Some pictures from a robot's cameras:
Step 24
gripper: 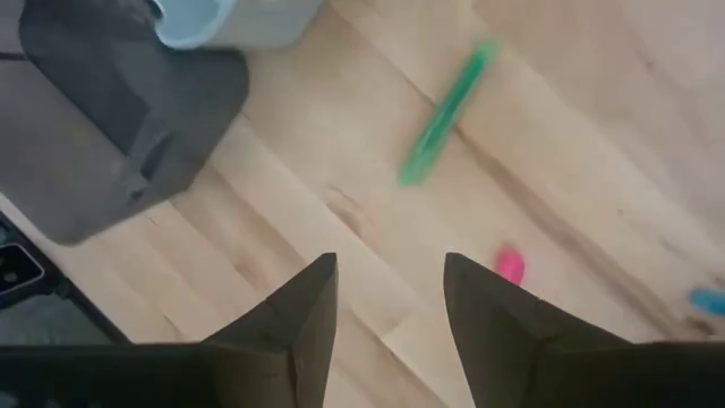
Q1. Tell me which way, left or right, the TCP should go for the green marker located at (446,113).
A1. right

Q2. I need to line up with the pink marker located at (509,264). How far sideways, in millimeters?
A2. right: 77mm

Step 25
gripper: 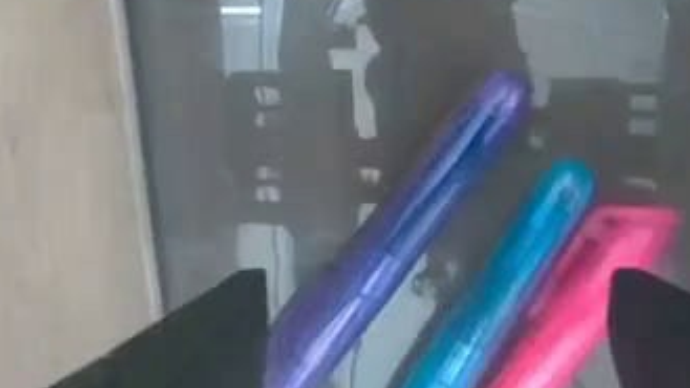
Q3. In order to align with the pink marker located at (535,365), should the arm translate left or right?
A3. right

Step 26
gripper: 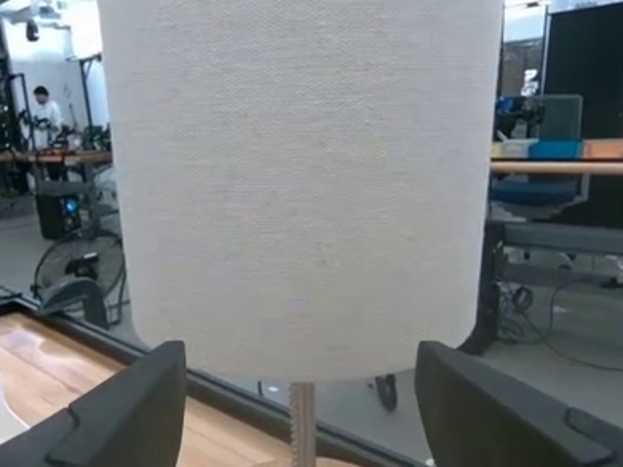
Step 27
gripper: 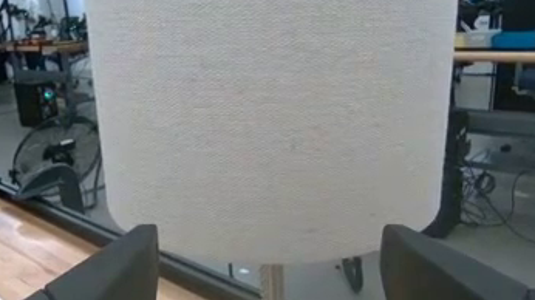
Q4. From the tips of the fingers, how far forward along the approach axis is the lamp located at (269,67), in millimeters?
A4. 83mm

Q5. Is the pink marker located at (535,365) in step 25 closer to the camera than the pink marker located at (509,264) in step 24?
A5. yes

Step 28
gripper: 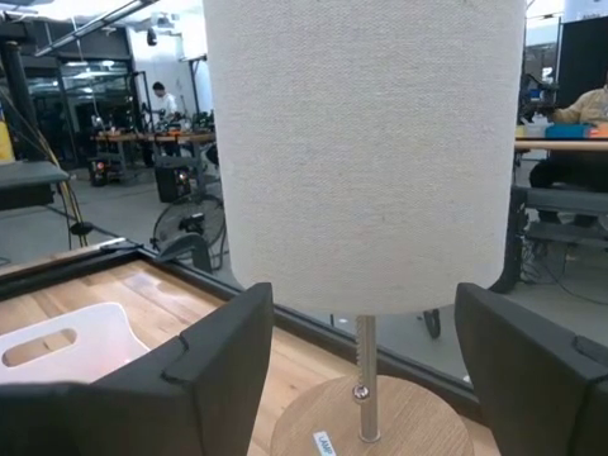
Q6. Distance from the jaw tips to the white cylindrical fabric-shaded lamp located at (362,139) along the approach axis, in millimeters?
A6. 84mm

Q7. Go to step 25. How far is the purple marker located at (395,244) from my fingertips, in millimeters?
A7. 23mm

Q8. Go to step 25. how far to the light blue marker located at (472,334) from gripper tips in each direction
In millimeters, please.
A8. right: 8mm, down: 18mm, forward: 18mm

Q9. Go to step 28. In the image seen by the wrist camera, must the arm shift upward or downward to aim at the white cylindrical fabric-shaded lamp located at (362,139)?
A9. up

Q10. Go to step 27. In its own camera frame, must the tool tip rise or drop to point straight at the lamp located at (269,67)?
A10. up

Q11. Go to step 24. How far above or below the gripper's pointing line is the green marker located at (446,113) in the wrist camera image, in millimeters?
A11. up: 32mm

